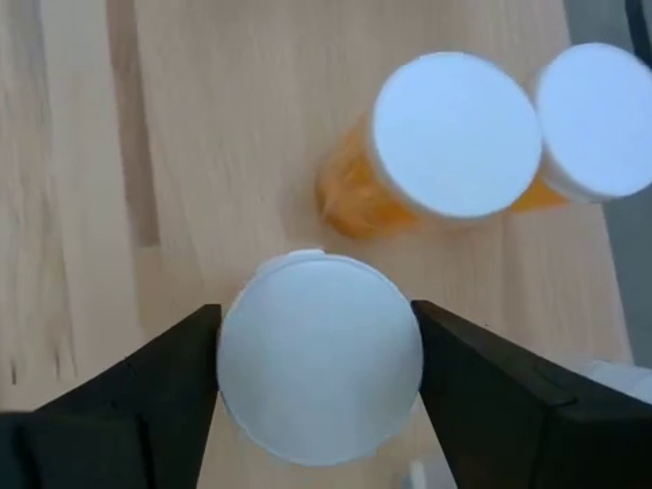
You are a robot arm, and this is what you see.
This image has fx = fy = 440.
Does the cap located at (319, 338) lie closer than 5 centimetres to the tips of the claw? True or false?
True
